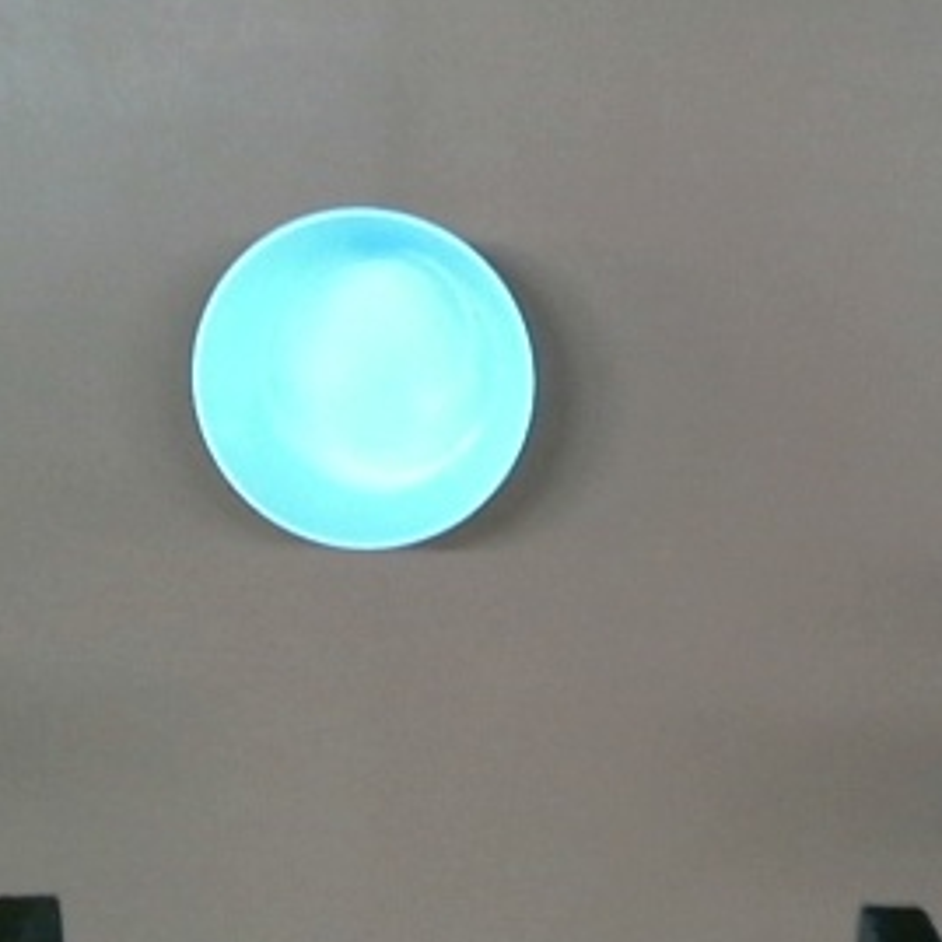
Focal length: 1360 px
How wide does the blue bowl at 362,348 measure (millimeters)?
Around 121 mm

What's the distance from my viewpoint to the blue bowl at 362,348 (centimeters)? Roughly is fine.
Around 51 cm

